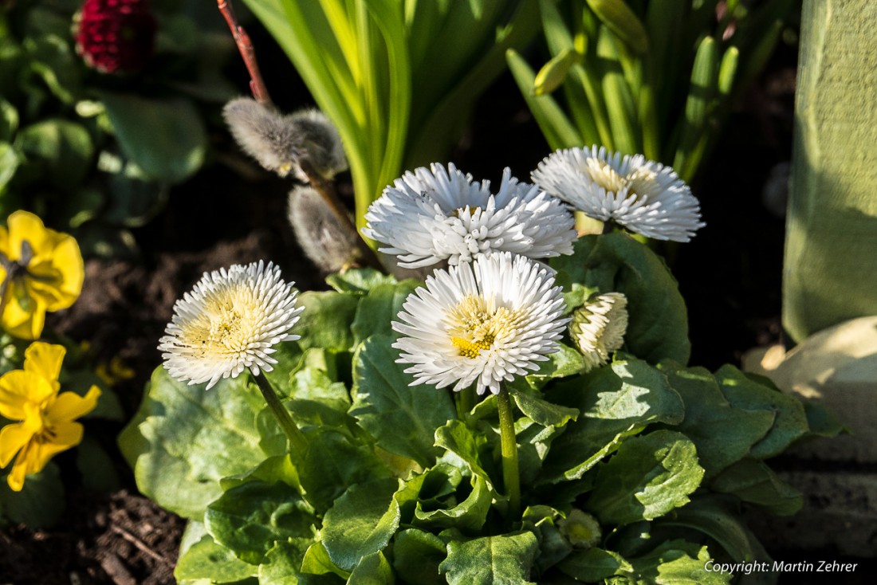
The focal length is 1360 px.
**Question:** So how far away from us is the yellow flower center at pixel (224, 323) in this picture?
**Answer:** ~33.6 centimetres

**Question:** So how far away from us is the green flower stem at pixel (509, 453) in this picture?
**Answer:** ~34.9 centimetres

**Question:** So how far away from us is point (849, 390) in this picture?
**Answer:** ~43.0 centimetres

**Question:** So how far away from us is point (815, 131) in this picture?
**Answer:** ~41.4 centimetres

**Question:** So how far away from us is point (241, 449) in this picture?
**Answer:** ~40.6 centimetres

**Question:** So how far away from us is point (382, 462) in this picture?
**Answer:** ~38.5 centimetres

